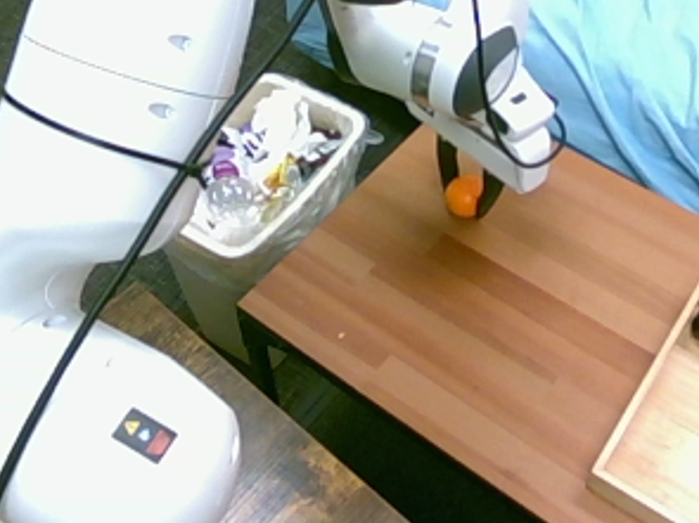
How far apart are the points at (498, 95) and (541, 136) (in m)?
0.113
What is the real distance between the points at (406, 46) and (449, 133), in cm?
22.7
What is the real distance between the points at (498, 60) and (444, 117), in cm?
21.5
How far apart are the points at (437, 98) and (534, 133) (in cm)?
15.7
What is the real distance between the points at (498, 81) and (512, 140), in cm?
10.9
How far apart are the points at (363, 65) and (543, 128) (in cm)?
22.4
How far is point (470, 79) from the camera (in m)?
0.885
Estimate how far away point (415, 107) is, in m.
1.142
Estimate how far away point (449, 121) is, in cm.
109.8
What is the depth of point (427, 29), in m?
0.904
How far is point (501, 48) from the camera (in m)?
0.899
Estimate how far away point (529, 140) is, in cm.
100.8
